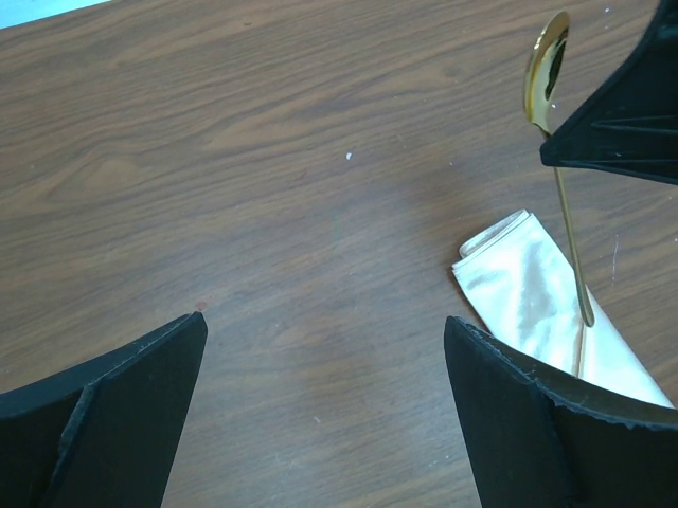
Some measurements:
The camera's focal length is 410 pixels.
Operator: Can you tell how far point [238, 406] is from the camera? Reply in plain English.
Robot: Seen from the camera, point [238, 406] lies at a depth of 31.8cm.
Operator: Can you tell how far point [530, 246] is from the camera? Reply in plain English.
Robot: Seen from the camera, point [530, 246] lies at a depth of 32.2cm.
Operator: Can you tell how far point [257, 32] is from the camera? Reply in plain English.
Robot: Seen from the camera, point [257, 32] lies at a depth of 36.7cm.
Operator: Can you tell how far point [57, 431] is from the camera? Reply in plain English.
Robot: Seen from the camera, point [57, 431] lies at a depth of 7.1cm.
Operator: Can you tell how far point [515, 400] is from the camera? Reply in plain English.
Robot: Seen from the camera, point [515, 400] lies at a depth of 8.9cm.
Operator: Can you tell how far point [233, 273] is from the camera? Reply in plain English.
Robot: Seen from the camera, point [233, 273] lies at a depth of 33.4cm.
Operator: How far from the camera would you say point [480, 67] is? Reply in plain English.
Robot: The range from the camera to point [480, 67] is 37.0cm.
